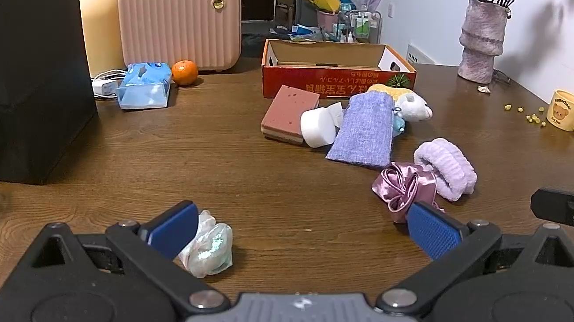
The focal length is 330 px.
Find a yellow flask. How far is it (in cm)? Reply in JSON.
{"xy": [97, 18], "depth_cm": 68.4}
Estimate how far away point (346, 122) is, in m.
0.527
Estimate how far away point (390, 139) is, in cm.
49.5
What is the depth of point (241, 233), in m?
0.361
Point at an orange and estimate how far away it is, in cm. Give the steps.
Position in the image: (184, 71)
Edge pixels: (184, 59), (186, 86)
Size in the image = sqrt((186 - 184)^2 + (86 - 59)^2) = 27 px
True size ≈ 6.1 cm
Depth = focal length * true size / size in the image = 330 * 6.1 / 27 = 74.6 cm
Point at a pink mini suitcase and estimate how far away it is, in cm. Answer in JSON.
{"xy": [180, 20], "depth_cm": 71.7}
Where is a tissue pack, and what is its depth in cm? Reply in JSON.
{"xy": [145, 85], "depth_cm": 59.3}
